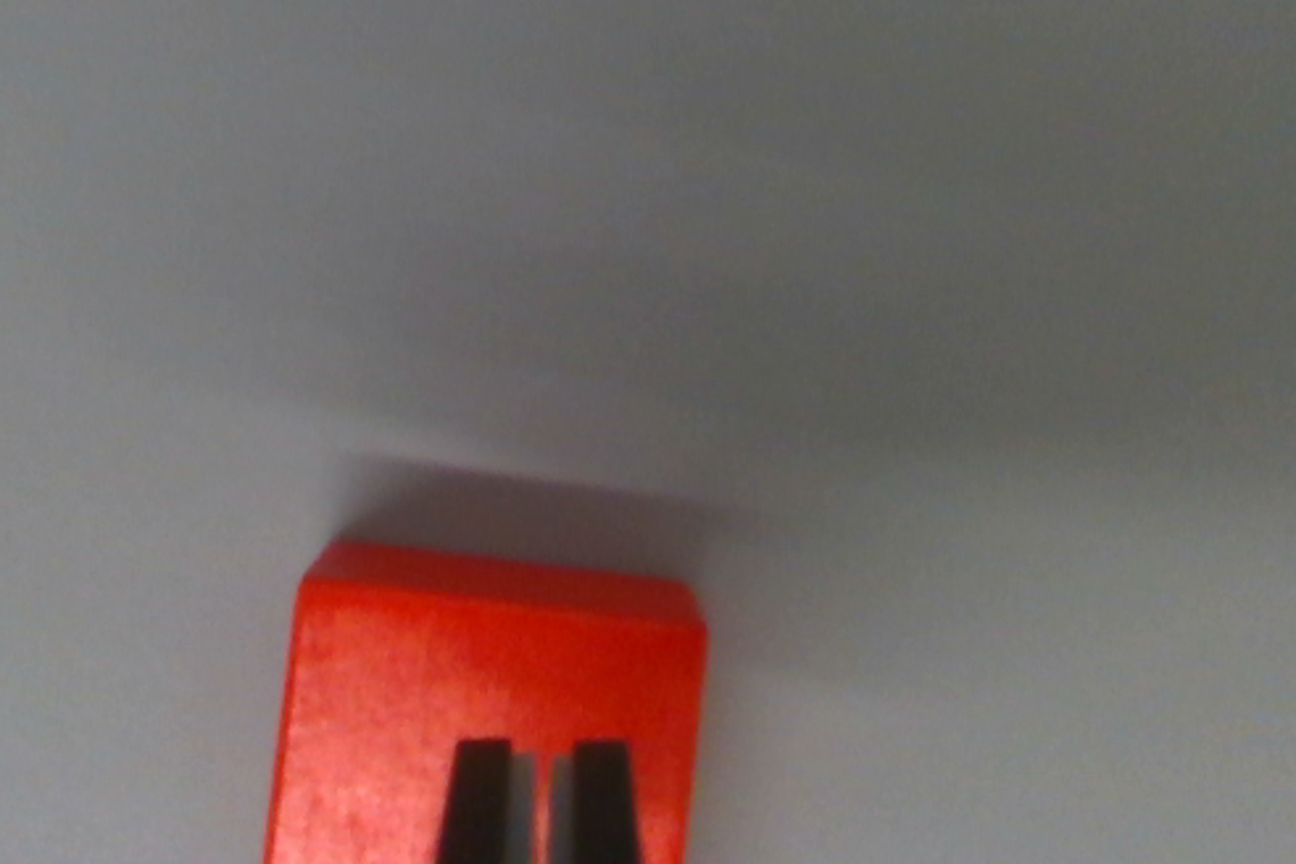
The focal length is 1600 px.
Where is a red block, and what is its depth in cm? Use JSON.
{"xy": [422, 651], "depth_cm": 17.0}
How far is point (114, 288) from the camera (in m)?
0.191
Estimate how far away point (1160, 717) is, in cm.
19.2
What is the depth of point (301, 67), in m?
0.190
